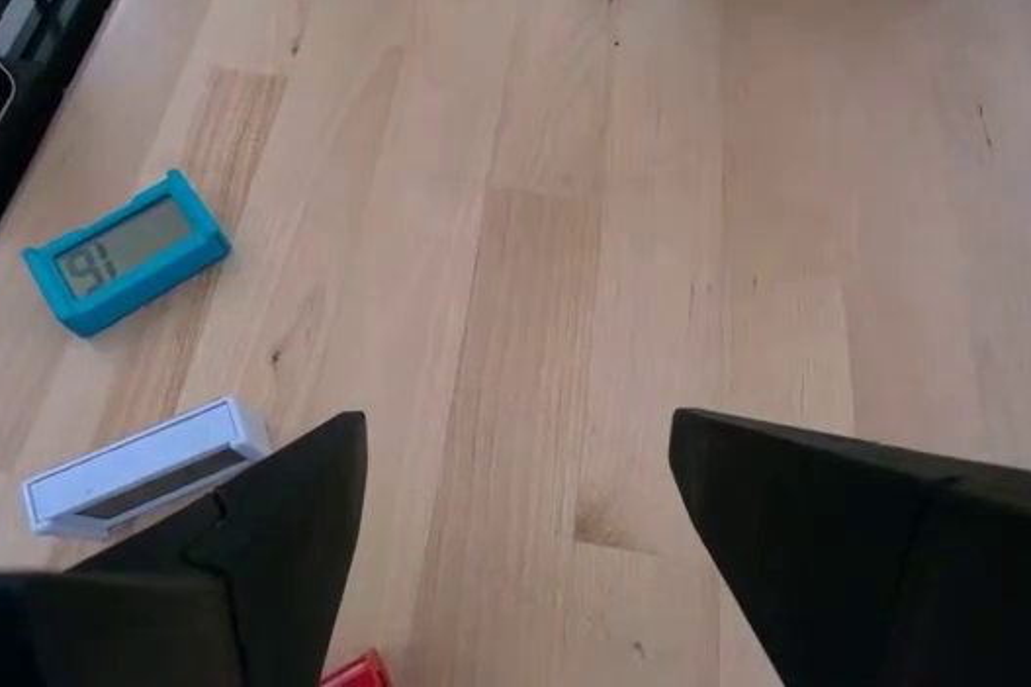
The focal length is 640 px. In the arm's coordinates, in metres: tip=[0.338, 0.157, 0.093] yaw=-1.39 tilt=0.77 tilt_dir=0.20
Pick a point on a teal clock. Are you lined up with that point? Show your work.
Teal clock: pixel (110, 265)
Where the gripper would land if lowered vertically: (502, 523)
Offset right in the image ≈ -0.141 m
Offset up in the image ≈ 0.086 m
Image right, in the arm's axes = (cos(yaw), sin(yaw)) = (cos(-1.39), sin(-1.39)) = (0.180, -0.984)
Image up, in the arm's axes = (-sin(yaw), cos(yaw)) = (0.984, 0.180)
Move = offset right × image right + offset up × image up = -0.141 × (0.180, -0.984) + 0.086 × (0.984, 0.180) = (0.059, 0.154) m
New position = tip + move = (0.338, 0.157) + (0.059, 0.154) = (0.397, 0.311) m
Length of the move = √(0.059² + 0.154²) = 0.165 m
Lined up (within 0.02 m)? 0.165 ≥ 0.02, so no
